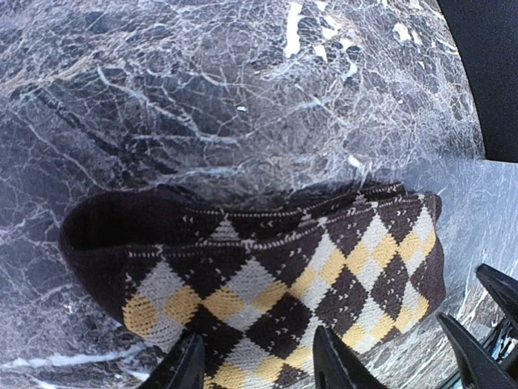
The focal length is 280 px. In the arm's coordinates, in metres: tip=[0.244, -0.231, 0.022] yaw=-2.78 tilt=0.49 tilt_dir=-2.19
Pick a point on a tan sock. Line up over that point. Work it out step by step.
Tan sock: at (275, 275)
Where the gripper would land: (255, 338)
Gap right in the picture ~ 0.005 m
Gap up in the picture ~ 0.028 m
Picture right, in the arm's axes = (cos(yaw), sin(yaw)) = (cos(-2.78), sin(-2.78)) = (-0.935, -0.354)
Picture up, in the arm's axes = (-sin(yaw), cos(yaw)) = (0.354, -0.935)
Move = gap right * picture right + gap up * picture up = 0.005 * (-0.935, -0.354) + 0.028 * (0.354, -0.935) = (0.005, -0.028) m
Target = tip + move = (0.244, -0.231) + (0.005, -0.028) = (0.249, -0.259) m
Distance to move = sqrt(0.005**2 + (-0.028)**2) = 0.028 m
Lined up to begin with (within 0.02 m)? 0.028 >= 0.02, so no
